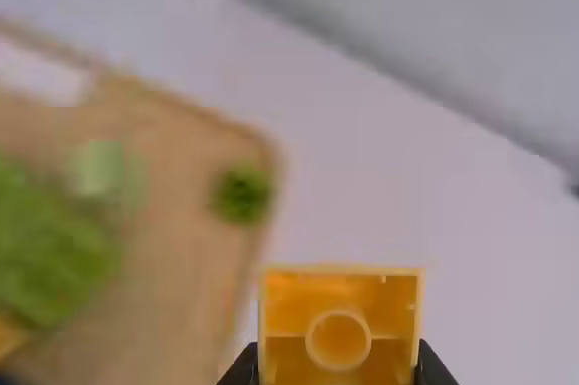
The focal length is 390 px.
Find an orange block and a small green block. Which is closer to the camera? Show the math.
Orange block: pixel (337, 371), depth ≈ 7.6 cm
Small green block: pixel (241, 195), depth ≈ 27.1 cm
Comparison: 7.6 < 27.1
Closer to the camera: orange block
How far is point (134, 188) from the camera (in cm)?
24.5
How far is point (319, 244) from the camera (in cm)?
28.9
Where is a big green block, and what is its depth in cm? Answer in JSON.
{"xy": [44, 250], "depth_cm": 19.9}
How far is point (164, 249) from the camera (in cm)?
24.3
